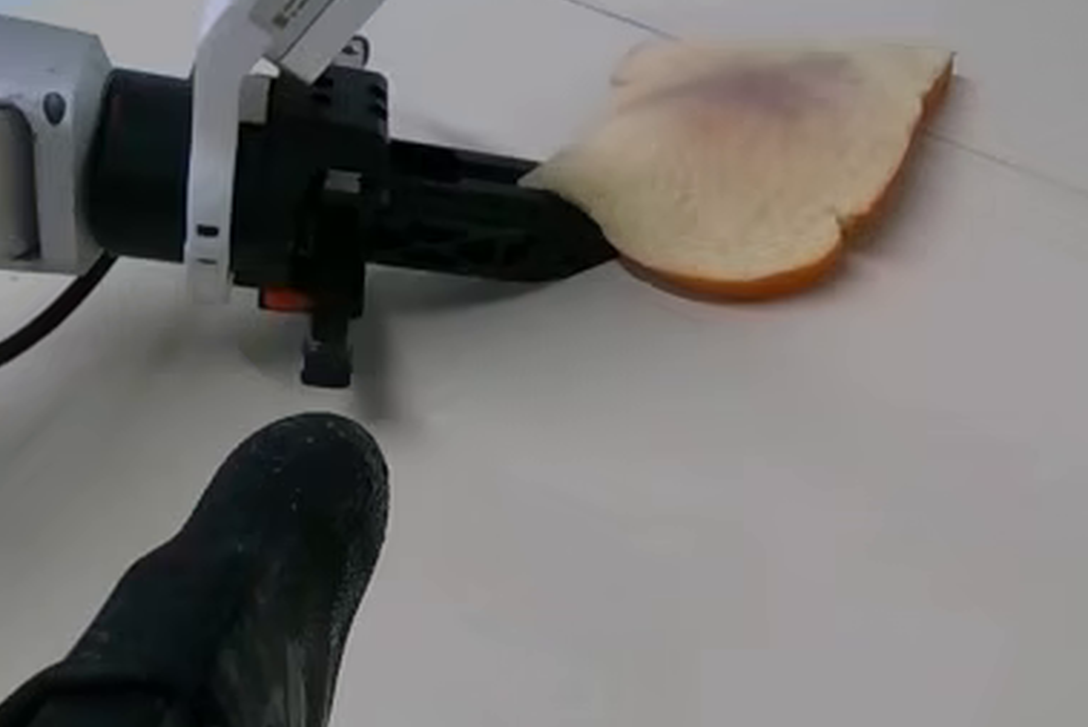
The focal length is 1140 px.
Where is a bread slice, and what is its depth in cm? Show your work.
Position in the image: (730, 168)
Endpoints: (541, 168), (900, 173)
Apparent size = √((900 − 541)² + (173 − 168)²) = 359 px
Actual size ≈ 10.5 cm
Distance from the camera = focal length × actual size / apparent size = 1140 × 10.5 / 359 = 33.3 cm
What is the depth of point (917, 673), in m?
0.205
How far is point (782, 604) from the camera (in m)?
0.223
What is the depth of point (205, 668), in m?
0.066
